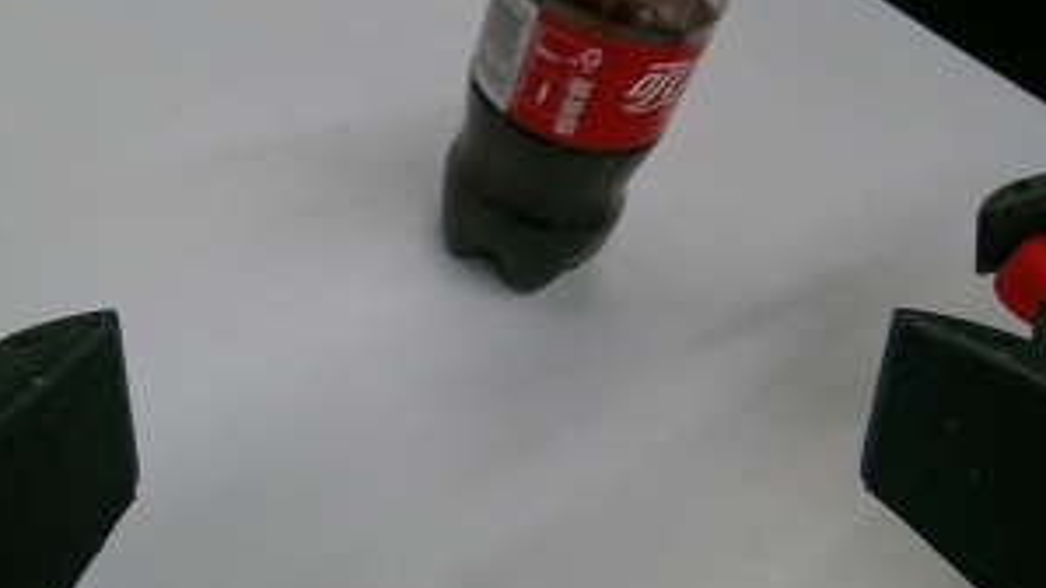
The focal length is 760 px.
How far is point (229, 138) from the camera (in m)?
0.285
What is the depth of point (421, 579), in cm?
19.5
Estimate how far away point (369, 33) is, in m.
0.350
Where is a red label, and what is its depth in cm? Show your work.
Pixel: (599, 85)
Endpoints: (520, 70), (678, 103)
Size in pixels = √((678 - 520)² + (103 - 70)²) = 161 px
Actual size ≈ 4.6 cm
Distance from the camera = focal length × actual size / size in pixels = 760 × 4.6 / 161 = 21.7 cm
